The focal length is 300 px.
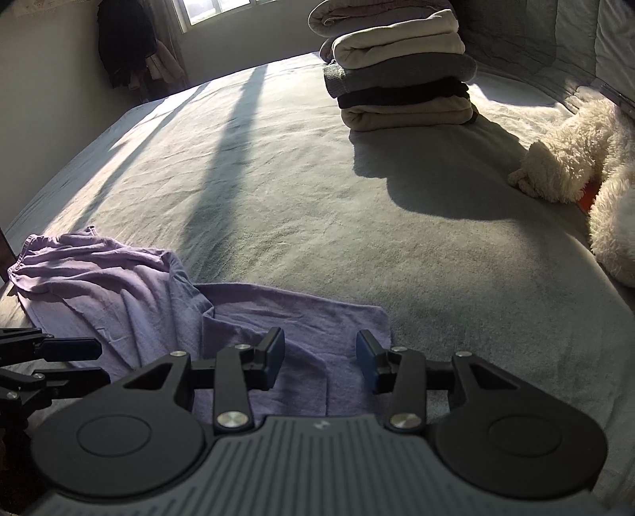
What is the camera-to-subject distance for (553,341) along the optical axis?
13.3 cm

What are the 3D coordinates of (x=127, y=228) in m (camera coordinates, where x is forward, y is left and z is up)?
(0.351, 0.271, 0.050)

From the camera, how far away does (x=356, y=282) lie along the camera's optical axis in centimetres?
20.5

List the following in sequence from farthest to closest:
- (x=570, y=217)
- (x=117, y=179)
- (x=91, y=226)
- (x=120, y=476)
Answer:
(x=117, y=179)
(x=91, y=226)
(x=570, y=217)
(x=120, y=476)

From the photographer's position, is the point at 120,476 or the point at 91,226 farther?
the point at 91,226

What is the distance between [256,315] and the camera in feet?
0.65

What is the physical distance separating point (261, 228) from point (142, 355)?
0.15m

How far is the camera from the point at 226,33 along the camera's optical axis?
1900 mm

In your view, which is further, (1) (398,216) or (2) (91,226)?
(2) (91,226)

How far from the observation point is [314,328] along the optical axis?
0.600 ft

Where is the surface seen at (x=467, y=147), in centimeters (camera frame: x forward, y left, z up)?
(30.2, -17.8, 14.0)

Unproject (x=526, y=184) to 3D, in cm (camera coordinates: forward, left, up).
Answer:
(22.6, -19.9, 7.6)

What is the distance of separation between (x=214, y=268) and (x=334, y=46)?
304 mm

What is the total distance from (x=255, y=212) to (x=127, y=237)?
7.65 inches

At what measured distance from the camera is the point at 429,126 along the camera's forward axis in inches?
14.29

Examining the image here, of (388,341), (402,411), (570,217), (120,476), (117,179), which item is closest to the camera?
(120,476)

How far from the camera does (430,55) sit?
0.29 m

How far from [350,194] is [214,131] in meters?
0.43

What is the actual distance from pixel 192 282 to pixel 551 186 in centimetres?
33.6

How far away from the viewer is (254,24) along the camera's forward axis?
185.1 cm

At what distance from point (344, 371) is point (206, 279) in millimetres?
146

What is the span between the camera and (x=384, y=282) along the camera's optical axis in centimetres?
19.9

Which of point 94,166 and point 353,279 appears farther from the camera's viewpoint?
point 94,166
